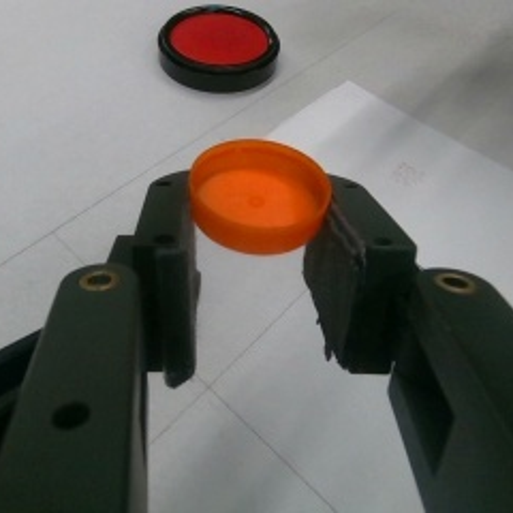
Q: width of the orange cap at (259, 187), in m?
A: 0.032
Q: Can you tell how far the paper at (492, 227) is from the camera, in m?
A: 0.205
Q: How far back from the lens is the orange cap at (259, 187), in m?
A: 0.116
